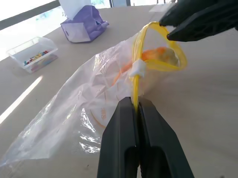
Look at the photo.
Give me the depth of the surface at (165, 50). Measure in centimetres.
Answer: 15.9 centimetres
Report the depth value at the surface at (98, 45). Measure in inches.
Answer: 15.5 inches
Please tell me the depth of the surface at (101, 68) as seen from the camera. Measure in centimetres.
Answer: 18.1 centimetres
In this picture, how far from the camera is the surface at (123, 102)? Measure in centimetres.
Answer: 8.2 centimetres
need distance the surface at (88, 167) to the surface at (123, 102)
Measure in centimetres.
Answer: 10.2 centimetres
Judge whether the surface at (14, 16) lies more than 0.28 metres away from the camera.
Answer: yes
